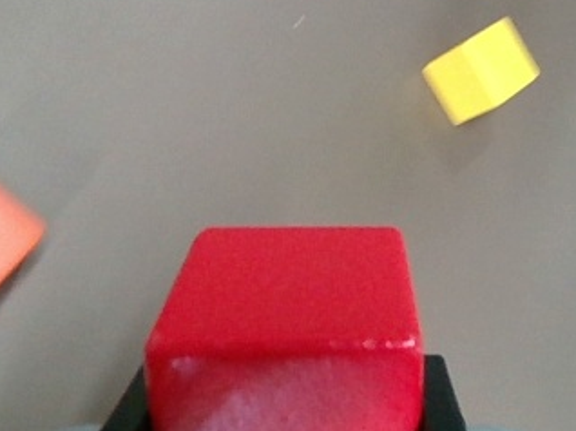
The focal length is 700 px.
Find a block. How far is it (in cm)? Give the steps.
Position in the image: (285, 354)
Edge pixels: (149, 390), (422, 390)
Span in pixels = 422 − 149 = 273 px
Actual span ≈ 5.0 cm
Distance = focal length × actual span ÷ span in pixels = 700 × 5.0 ÷ 273 = 12.8 cm
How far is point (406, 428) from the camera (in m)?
0.13
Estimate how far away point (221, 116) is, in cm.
42.2
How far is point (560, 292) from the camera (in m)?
0.53
